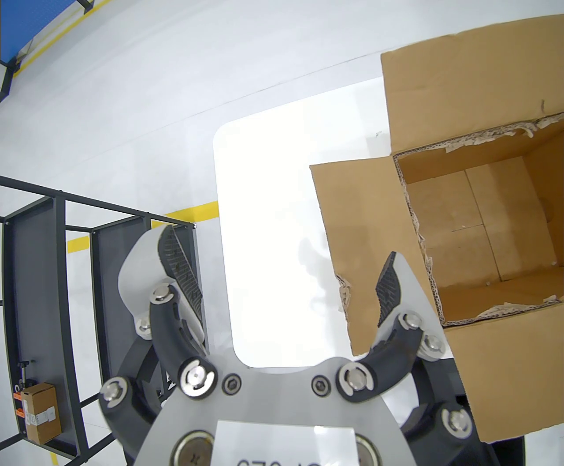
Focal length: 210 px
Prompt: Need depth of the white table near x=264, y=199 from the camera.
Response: 49 centimetres

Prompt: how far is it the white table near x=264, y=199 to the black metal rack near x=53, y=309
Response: 70 centimetres

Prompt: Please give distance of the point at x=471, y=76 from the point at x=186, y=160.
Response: 137 centimetres

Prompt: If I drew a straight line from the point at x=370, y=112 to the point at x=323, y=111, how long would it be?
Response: 10 centimetres

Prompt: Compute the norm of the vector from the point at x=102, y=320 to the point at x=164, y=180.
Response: 85 centimetres

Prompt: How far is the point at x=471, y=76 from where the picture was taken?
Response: 22 centimetres

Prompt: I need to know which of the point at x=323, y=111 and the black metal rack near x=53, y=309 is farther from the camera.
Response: the black metal rack near x=53, y=309

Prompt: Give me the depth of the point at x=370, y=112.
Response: 45 centimetres

